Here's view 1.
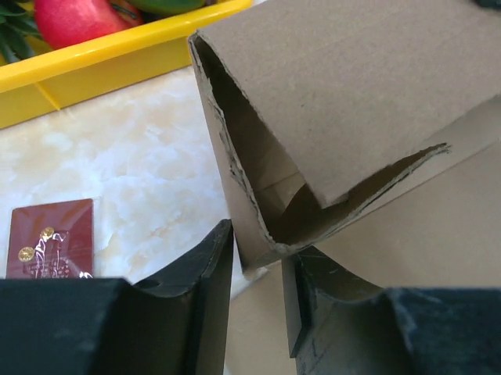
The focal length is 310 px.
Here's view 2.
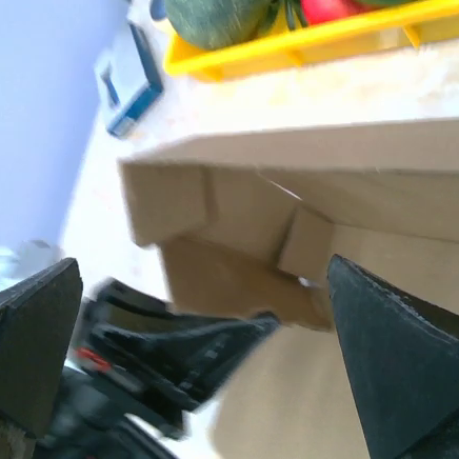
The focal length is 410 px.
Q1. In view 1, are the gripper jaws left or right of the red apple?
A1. right

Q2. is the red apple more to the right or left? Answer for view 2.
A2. right

